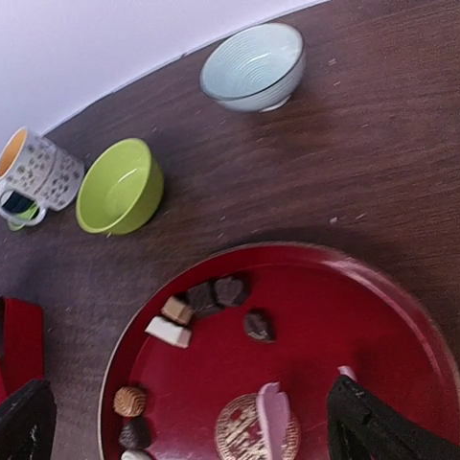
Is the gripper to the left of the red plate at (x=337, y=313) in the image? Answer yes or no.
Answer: Yes.
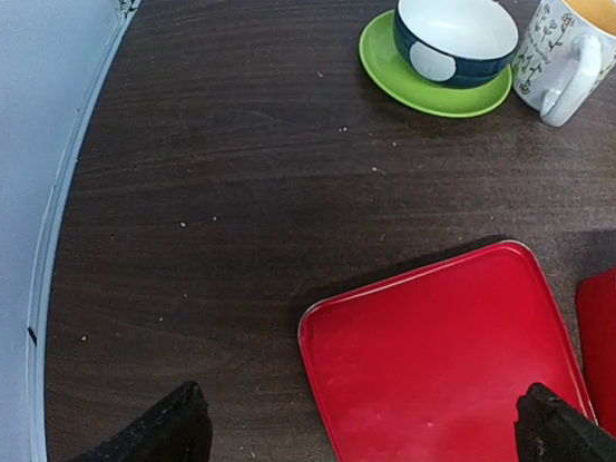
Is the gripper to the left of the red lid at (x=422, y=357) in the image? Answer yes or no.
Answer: Yes.
